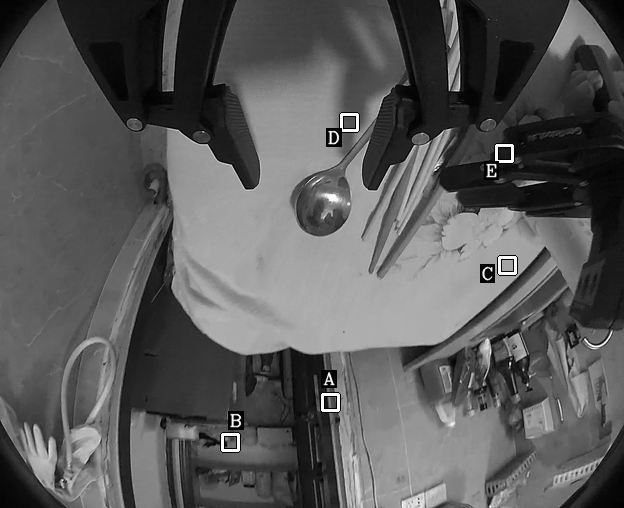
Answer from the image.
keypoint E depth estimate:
94 mm
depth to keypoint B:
1255 mm
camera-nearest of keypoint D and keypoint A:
keypoint D
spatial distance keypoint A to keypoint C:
611 mm
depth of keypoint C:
272 mm
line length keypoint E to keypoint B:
2024 mm
